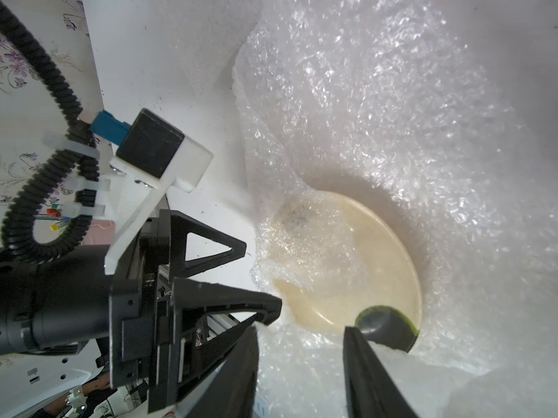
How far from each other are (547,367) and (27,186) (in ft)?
0.987

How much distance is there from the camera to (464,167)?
5.31 inches

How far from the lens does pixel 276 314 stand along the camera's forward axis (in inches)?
6.65

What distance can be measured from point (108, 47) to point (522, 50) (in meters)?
0.617

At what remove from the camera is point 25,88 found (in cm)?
52.7

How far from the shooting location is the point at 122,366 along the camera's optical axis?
5.38 inches

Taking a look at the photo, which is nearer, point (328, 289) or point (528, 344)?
point (528, 344)

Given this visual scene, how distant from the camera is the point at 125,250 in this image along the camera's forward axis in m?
0.149

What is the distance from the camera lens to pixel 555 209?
112 millimetres

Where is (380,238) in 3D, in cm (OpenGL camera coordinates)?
(8.2, -2.2, -18.2)

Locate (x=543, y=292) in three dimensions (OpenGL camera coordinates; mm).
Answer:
(151, -45, -122)

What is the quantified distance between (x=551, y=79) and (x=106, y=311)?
26.5 cm

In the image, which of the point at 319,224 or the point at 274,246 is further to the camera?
the point at 274,246

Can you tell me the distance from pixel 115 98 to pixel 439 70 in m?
0.580

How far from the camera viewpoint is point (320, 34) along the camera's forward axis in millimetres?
178

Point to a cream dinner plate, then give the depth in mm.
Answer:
(353,260), 203 mm

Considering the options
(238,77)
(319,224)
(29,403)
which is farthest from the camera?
(29,403)

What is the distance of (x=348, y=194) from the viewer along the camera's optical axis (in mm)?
192
